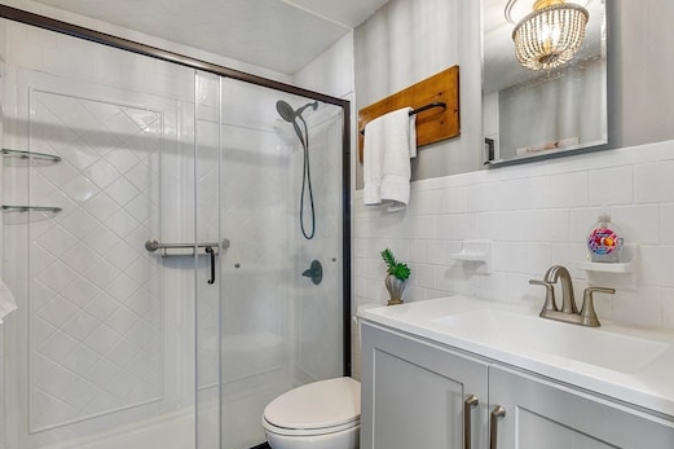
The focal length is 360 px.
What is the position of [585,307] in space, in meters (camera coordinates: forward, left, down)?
(0.96, -0.71, 0.24)

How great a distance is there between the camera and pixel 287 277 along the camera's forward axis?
2085mm

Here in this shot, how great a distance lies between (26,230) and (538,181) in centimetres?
232

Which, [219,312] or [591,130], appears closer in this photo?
[591,130]

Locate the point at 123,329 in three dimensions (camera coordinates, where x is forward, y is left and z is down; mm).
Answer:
(2103, 1185, 593)

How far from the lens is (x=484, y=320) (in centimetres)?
115

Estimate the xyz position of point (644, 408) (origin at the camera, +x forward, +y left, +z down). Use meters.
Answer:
(0.52, -0.49, 0.29)

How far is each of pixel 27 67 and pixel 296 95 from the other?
129 centimetres

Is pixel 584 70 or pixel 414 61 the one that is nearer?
pixel 584 70

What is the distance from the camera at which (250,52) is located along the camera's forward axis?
7.87 ft

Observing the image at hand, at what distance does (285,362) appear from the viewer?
208cm

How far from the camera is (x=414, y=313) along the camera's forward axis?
1104 mm

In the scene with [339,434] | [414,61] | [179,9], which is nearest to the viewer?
[339,434]

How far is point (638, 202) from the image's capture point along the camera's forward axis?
92cm

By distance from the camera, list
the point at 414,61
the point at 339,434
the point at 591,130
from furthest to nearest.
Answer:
the point at 414,61
the point at 339,434
the point at 591,130

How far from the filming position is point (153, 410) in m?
2.15

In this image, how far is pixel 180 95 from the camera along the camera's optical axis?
7.36 ft

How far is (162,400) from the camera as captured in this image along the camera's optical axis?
2173 mm

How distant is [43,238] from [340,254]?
1.50m

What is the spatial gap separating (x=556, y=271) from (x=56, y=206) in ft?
7.54

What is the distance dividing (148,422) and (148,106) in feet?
5.93

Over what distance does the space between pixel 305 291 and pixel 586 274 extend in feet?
4.77

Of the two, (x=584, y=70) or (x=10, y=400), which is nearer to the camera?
(x=584, y=70)
